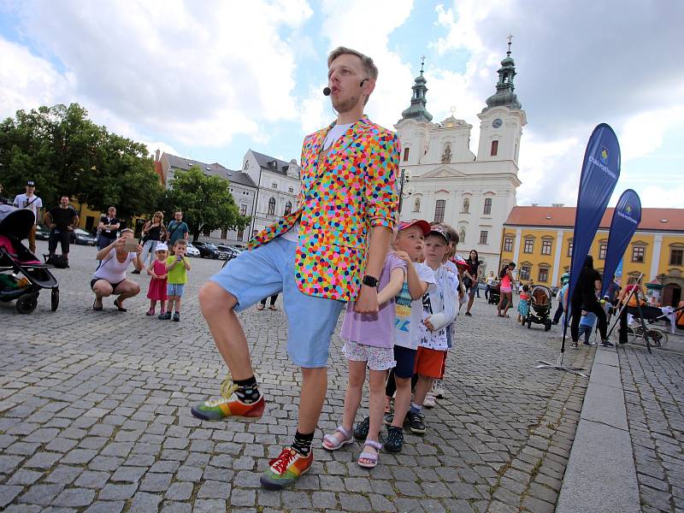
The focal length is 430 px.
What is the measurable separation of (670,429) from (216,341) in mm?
4293

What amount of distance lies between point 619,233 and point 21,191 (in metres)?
41.4

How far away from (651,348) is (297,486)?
444 inches

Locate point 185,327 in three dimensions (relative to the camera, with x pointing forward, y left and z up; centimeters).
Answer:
(639, 232, -106)

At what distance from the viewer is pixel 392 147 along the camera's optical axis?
85.3 inches

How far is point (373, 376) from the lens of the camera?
2816 mm

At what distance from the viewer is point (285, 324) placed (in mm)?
7664

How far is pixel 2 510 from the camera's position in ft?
5.75

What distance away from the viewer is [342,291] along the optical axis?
2010mm

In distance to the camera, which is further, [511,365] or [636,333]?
[636,333]

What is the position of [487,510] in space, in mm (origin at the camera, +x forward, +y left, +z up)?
(2240, -758, -1322)

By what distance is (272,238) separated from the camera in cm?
224

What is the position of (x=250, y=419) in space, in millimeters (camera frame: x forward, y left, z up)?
(2197, 469, -831)

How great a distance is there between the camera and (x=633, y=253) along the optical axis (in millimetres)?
53312

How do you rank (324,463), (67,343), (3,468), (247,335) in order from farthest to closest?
(247,335) → (67,343) → (324,463) → (3,468)

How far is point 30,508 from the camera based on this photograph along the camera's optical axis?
5.87 feet

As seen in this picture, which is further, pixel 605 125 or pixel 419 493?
pixel 605 125

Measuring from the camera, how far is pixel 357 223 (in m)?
2.10

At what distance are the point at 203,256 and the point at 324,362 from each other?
4017 centimetres

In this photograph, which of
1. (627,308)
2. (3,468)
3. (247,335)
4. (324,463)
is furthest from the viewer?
(627,308)

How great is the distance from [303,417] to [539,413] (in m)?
2.87

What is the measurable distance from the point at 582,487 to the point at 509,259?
59784 millimetres

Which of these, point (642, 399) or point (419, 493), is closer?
point (419, 493)
